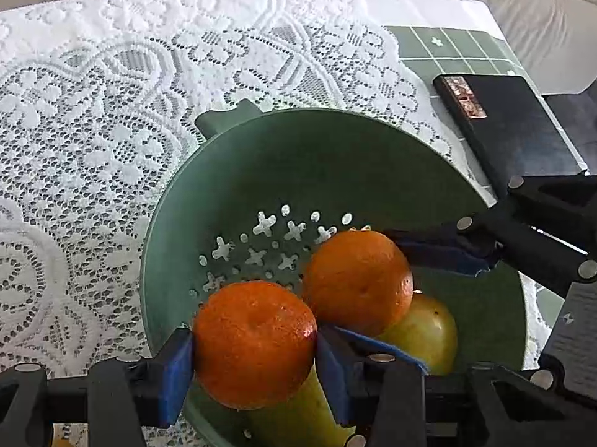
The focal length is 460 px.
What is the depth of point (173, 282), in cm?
22.6
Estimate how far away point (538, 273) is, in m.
0.136
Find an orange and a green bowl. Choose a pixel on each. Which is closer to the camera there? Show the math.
Orange: pixel (255, 331), depth ~ 14.1 cm
Green bowl: pixel (327, 172), depth ~ 27.3 cm
Depths: 14.1 < 27.3
Answer: orange
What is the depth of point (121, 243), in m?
0.268
